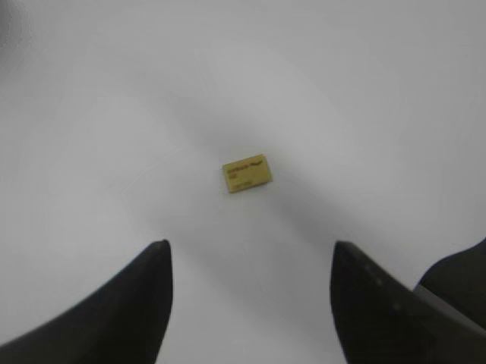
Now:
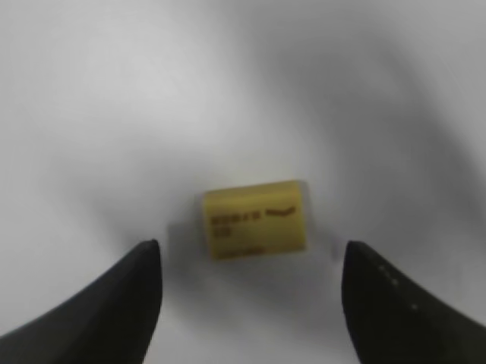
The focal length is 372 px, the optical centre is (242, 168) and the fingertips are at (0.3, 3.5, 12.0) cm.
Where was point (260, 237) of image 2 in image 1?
[250, 175]
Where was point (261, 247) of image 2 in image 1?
[251, 180]
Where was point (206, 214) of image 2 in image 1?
[225, 169]
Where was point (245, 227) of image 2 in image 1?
[242, 172]
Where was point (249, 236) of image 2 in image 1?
[245, 176]
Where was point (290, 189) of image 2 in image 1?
[258, 156]
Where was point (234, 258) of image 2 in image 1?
[239, 191]
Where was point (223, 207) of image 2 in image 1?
[232, 166]
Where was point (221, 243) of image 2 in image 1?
[233, 182]
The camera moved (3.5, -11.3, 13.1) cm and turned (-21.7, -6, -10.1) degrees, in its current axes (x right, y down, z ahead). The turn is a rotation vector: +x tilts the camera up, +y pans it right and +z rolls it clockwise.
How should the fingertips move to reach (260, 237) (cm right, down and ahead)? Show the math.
Same point in image 1: (250, 175)
Lens distortion: small
Corrected for the turn = (250, 175) rotated by (21.7, 6, 10.1) degrees = (303, 33)
Shift in y = 33 - 237 = -204 px
Pixels from centre = 33 - 168 = -135 px
Depth = (focal length * move down - pixels from centre * move ahead) / shift = (372 * (-11.3) - (-135) * 13.1) / (-204) = (-4203.6 - (-1768.5)) / (-204) = -2435.1 / (-204) = 11.9 cm
Right of the camera = (x - centre x) * depth / focal length = (260 - 242) * 11.9 / 372 = 0.6 cm
Down from the camera = (y - centre y) * depth / focal length = (237 - 168) * 11.9 / 372 = 2.2 cm
From the fingertips = (right, down, depth) - fingertips = (0.6, 2.2, 11.9) - (0.3, 3.5, 12.0) = (0.3, -1.3, -0.1) cm
Is that point where the fingertips would close? maybe
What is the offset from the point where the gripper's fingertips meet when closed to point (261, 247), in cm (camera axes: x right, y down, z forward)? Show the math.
Same point in image 1: (251, 180)
Lens distortion: small
Corrected for the turn = (251, 180) rotated by (21.7, 6, 10.1) degrees = (303, 39)
Shift in y = 39 - 247 = -208 px
Pixels from centre = 39 - 168 = -129 px
Depth = (focal length * move down - pixels from centre * move ahead) / shift = (372 * (-11.3) - (-129) * 13.1) / (-208) = (-4203.6 - (-1689.9)) / (-208) = -2513.7 / (-208) = 12.1 cm
Right of the camera = (x - centre x) * depth / focal length = (261 - 242) * 12.1 / 372 = 0.6 cm
Down from the camera = (y - centre y) * depth / focal length = (247 - 168) * 12.1 / 372 = 2.6 cm
From the fingertips = (right, down, depth) - fingertips = (0.6, 2.6, 12.1) - (0.3, 3.5, 12.0) = (0.3, -0.9, 0.1) cm
Is that point where the fingertips would close? yes
